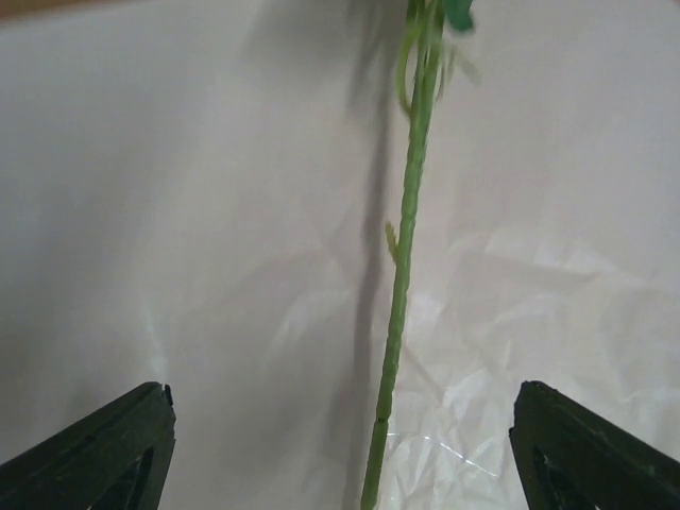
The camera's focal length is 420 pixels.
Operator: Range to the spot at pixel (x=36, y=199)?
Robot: 6.2 in
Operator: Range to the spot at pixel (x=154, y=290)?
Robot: 5.9 in
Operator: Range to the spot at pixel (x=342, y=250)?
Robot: 6.1 in
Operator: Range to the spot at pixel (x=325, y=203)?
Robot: 6.3 in
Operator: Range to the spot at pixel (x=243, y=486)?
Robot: 5.5 in
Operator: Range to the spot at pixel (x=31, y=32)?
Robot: 6.8 in
